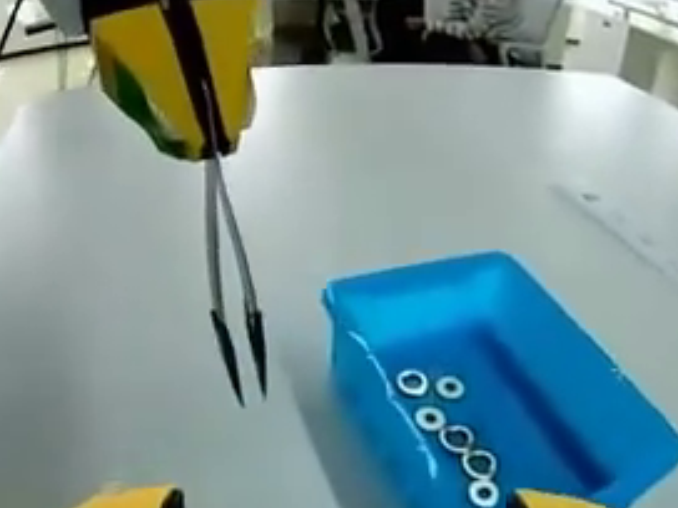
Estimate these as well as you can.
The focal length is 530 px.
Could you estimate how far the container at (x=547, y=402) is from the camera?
It's about 27.4cm away.
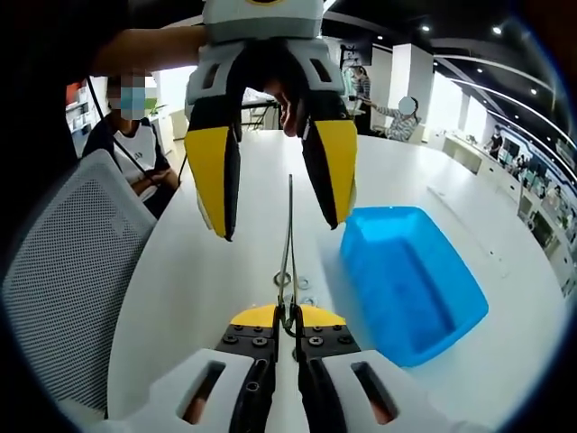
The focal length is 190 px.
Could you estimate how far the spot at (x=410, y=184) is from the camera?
It's about 38.5cm away.
